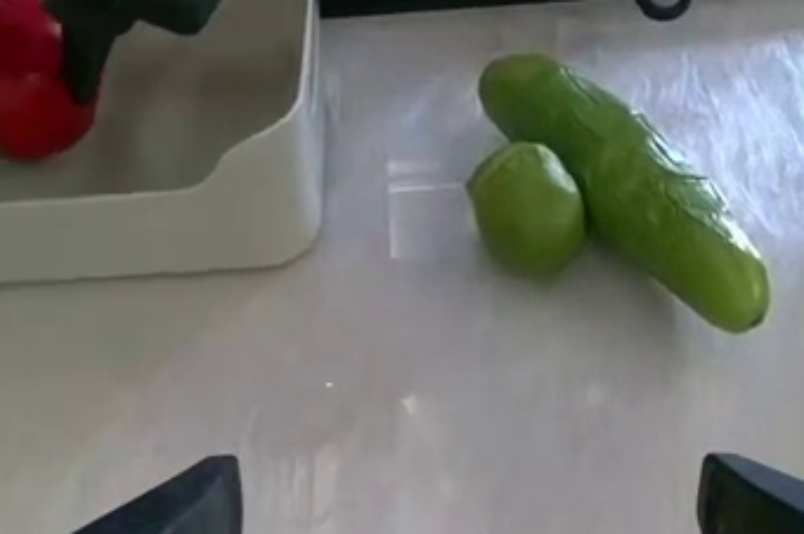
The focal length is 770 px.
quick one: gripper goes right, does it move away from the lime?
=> No
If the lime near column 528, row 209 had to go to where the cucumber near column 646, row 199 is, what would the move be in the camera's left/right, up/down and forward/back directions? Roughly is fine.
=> Right by 45 millimetres, up by 3 millimetres and back by 3 millimetres
